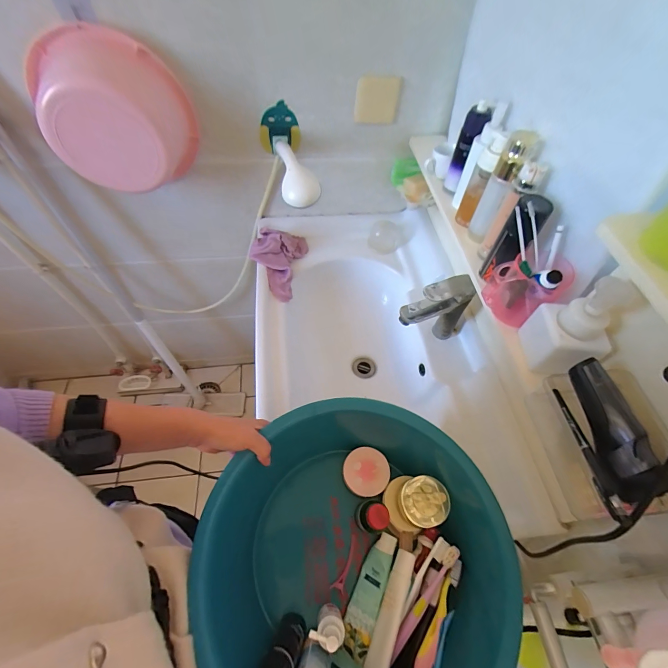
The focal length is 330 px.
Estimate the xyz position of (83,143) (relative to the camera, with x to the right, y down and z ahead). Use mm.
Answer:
(-448, -339, 592)

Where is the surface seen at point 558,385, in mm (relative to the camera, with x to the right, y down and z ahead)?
(286, 66, 423)

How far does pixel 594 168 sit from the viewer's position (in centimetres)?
37.9

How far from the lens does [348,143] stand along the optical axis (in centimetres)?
83.4

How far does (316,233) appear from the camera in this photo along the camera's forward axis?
963 millimetres

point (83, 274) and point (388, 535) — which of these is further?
point (83, 274)

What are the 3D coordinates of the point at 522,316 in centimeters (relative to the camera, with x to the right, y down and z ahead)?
(26.9, -2.5, 47.4)

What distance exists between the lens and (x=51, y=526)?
0.22m

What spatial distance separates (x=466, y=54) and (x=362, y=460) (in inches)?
31.19

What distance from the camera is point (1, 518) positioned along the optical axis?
0.20 m

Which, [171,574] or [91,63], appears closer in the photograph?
[171,574]

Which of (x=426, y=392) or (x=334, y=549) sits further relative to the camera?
(x=426, y=392)

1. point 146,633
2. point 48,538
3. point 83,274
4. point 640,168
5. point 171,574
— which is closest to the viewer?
point 48,538

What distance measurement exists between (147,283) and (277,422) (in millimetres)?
928

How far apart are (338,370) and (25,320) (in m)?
1.18

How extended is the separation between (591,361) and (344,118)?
0.88 m

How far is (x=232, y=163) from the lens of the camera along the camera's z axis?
0.84 m

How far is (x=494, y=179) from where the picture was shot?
51.3cm

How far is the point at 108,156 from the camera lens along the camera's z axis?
1.987ft

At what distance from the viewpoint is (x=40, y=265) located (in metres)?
0.97

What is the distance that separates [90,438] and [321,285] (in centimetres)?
64.8

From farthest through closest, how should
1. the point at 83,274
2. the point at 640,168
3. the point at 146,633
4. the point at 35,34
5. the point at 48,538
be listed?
the point at 83,274, the point at 35,34, the point at 640,168, the point at 146,633, the point at 48,538

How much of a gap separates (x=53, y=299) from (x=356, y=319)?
1.03 m
